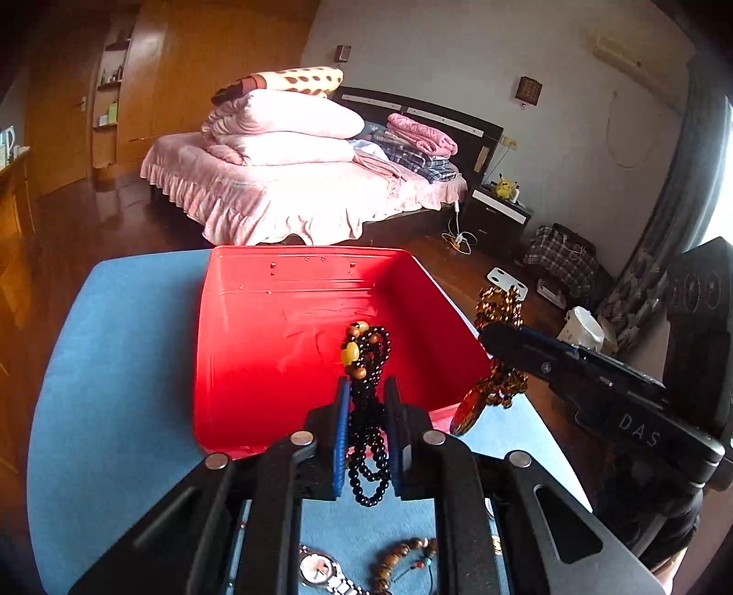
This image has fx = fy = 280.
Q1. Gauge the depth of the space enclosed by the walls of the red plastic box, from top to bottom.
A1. 6.2 cm

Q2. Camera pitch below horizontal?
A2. 37°

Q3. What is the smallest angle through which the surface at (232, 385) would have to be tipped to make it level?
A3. 3°

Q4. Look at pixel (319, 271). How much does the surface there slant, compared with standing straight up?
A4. 2°

